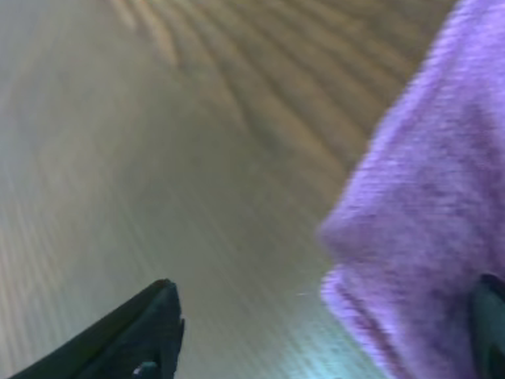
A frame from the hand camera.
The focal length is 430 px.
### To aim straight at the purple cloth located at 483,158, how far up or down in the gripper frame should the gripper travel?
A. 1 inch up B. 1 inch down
A

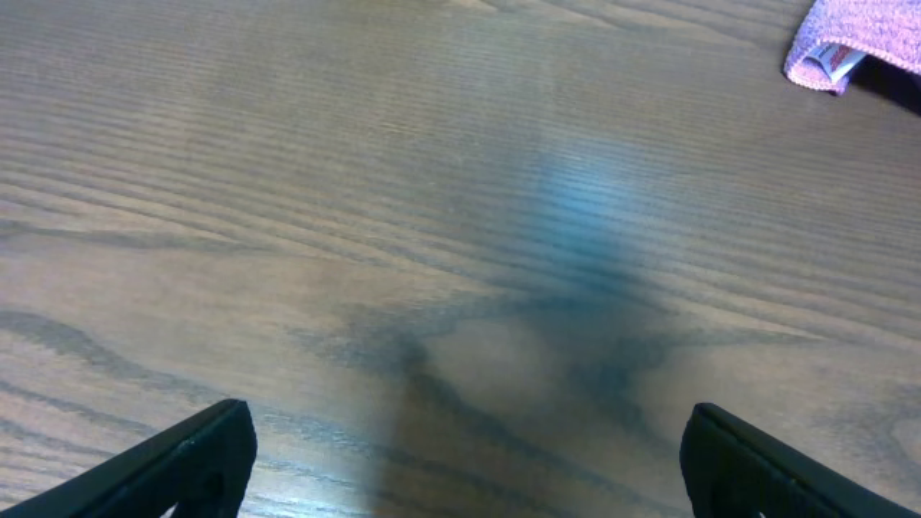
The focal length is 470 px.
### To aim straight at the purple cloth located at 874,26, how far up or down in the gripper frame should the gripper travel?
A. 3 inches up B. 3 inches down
A

